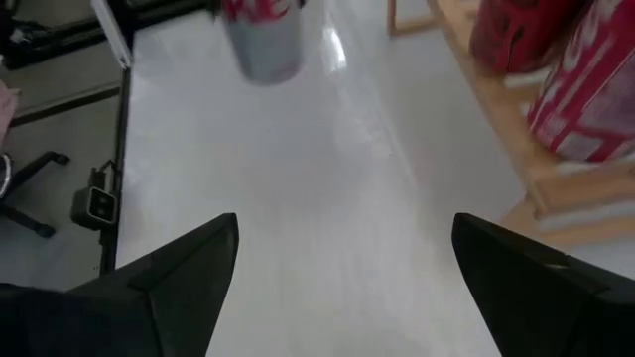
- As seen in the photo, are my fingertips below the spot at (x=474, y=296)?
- No.
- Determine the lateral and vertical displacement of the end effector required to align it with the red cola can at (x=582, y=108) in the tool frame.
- 5.3 inches right and 1.2 inches up.
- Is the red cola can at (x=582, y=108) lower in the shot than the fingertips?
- No.
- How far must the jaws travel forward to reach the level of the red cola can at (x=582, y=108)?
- 3.2 inches.
